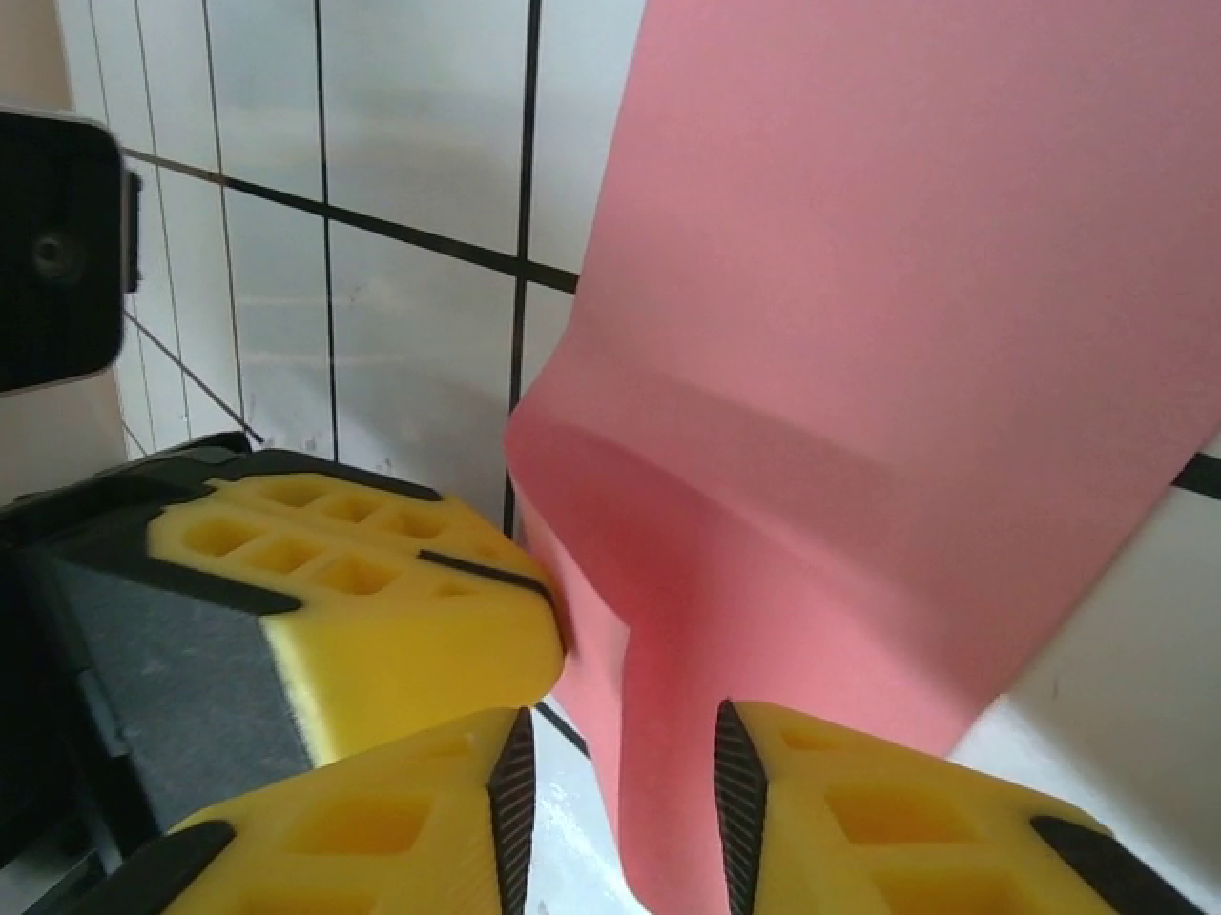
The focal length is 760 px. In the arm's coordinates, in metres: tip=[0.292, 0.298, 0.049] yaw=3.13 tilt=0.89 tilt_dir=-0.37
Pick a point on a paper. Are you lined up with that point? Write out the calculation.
Paper: pixel (897, 344)
Where the gripper would land if lowered straight down: (806, 653)
Error right in the picture ≈ 0.013 m
Error up in the picture ≈ 0.048 m
Picture right, in the arm's axes = (cos(yaw), sin(yaw)) = (cos(3.13), sin(3.13)) = (-1.000, 0.012)
Picture up, in the arm's axes = (-sin(yaw), cos(yaw)) = (-0.012, -1.000)
Move = error right * picture right + error up * picture up = 0.013 * (-1.000, 0.012) + 0.048 * (-0.012, -1.000) = (-0.014, -0.048) m
New position = tip + move = (0.292, 0.298) + (-0.014, -0.048) = (0.278, 0.250) m
Distance to move = sqrt((-0.014)^2 + (-0.048)^2) = 0.050 m
Lined up (within 0.02 m)? 0.050 >= 0.02, so no
